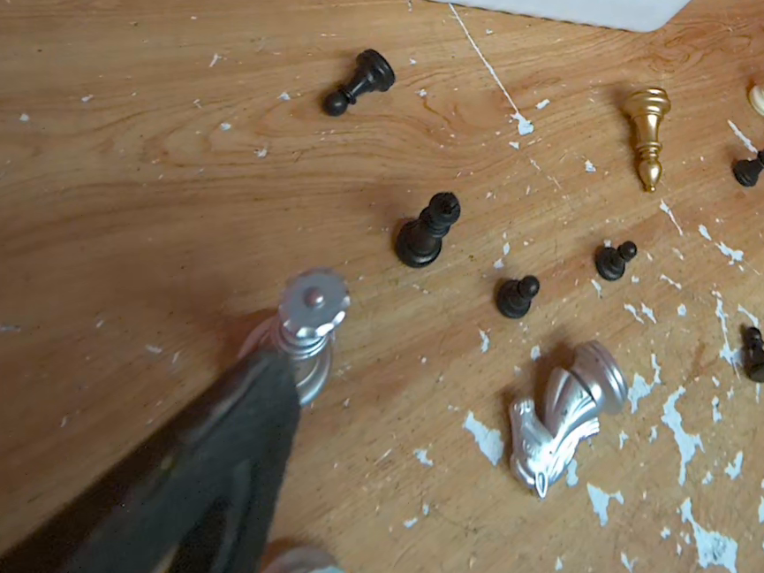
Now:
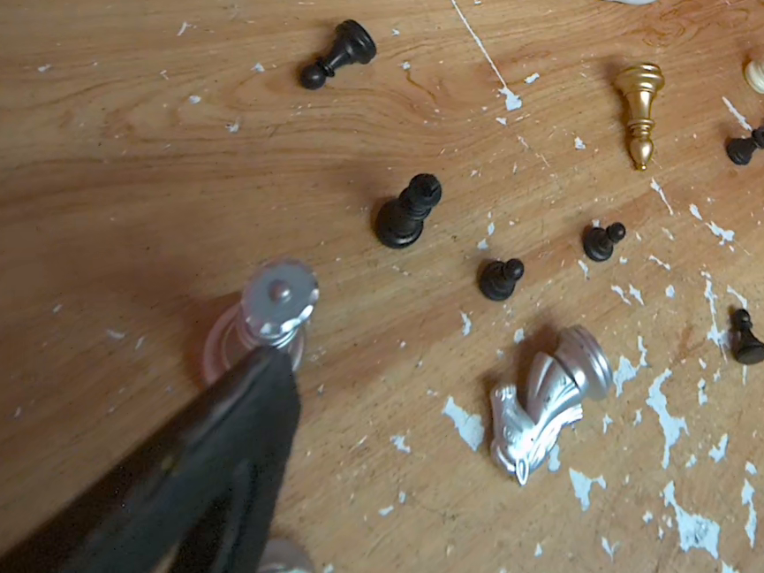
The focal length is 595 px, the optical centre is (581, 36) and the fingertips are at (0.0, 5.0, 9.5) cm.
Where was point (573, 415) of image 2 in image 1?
[590, 429]
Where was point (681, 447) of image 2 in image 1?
[697, 464]
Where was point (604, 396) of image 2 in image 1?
[620, 411]
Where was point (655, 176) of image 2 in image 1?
[664, 197]
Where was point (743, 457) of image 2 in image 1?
[759, 475]
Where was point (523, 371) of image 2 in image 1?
[540, 386]
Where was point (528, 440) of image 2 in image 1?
[547, 454]
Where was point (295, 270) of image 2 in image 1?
[328, 278]
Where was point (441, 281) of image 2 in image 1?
[459, 299]
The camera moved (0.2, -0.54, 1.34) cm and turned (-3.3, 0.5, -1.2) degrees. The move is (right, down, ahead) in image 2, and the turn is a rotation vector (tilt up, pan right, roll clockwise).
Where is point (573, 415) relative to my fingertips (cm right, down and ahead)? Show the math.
In image 1: (590, 429)
Lens distortion: small
Without the rotation = (590, 429) rotated by (3.3, -0.5, 1.2) degrees = (577, 382)
Parallax in y = 382 - 415 = -33 px
Pixels from centre = 382 - 36 = 346 px
Depth = (focal length * move down - pixels from centre * move ahead) / parallax = (595 * (-0.54) - 346 * 1.34) / (-33) = (-321.3 - 463.64) / (-33) = -784.94 / (-33) = 23.8 cm
Right of the camera ≈ -0.3 cm
Down from the camera ≈ 14.2 cm
Offset = (right, down, depth) - fingertips = (-0.3, 14.2, 23.8) - (0.0, 5.0, 9.5) = (-0.3, 9.2, 14.3) cm
Between the fingers? no
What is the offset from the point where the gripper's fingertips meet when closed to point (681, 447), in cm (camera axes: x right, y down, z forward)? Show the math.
In image 1: (697, 464)
Lens distortion: small
Without the rotation = (697, 464) rotated by (3.3, -0.5, 1.2) degrees = (679, 416)
Parallax in y = 416 - 447 = -31 px
Pixels from centre = 416 - 36 = 380 px
Depth = (focal length * move down - pixels from centre * move ahead) / parallax = (595 * (-0.54) - 380 * 1.34) / (-31) = (-321.3 - 509.2) / (-31) = -830.5 / (-31) = 26.8 cm
Right of the camera ≈ 4.5 cm
Down from the camera ≈ 17.4 cm
Offset = (right, down, depth) - fingertips = (4.5, 17.4, 26.8) - (0.0, 5.0, 9.5) = (4.5, 12.4, 17.3) cm
Between the fingers? no
